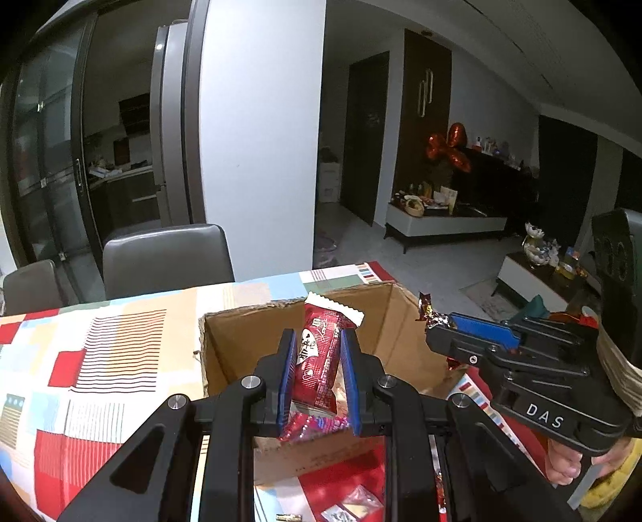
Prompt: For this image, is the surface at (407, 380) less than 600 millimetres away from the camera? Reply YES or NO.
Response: YES

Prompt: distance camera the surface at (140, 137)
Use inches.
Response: 91.7 inches

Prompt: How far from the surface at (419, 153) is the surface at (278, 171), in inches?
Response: 68.0 inches

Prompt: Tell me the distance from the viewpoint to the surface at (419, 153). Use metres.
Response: 2.150 metres

